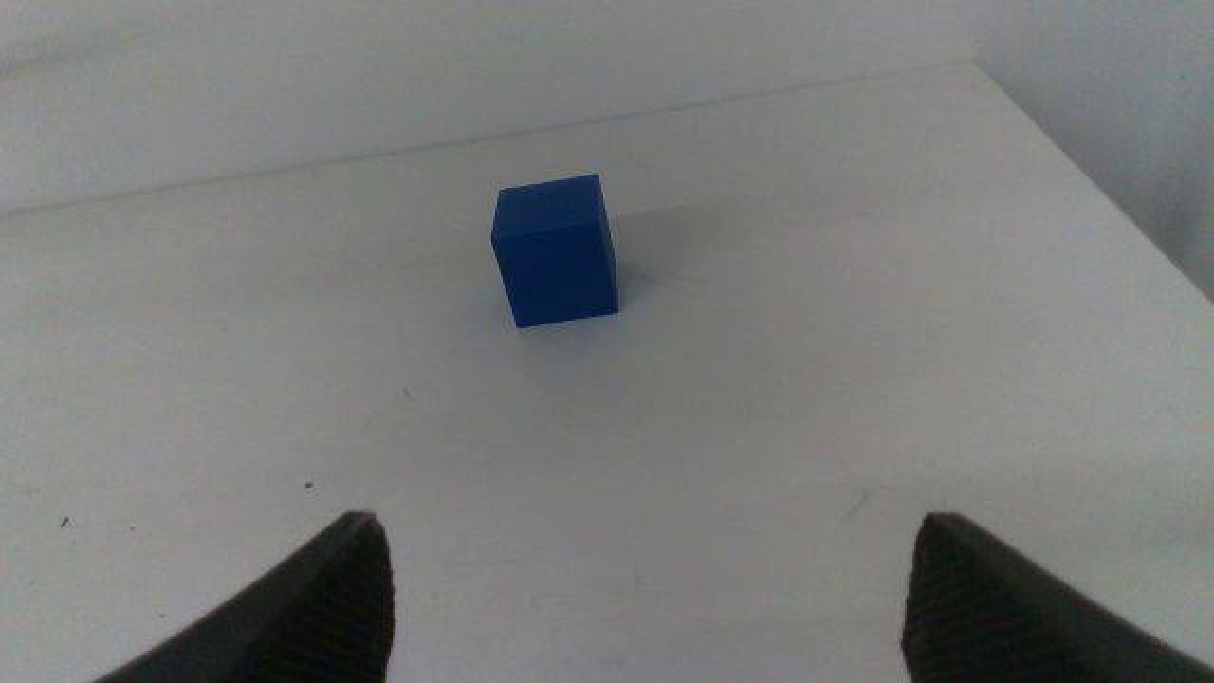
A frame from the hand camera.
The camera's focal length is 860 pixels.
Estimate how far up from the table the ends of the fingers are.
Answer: 13.4 centimeters
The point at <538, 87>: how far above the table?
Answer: 3.1 centimeters
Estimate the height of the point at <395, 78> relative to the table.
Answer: 5.4 centimeters
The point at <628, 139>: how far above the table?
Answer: 0.0 centimeters
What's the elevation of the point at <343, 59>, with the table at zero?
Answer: 7.3 centimeters
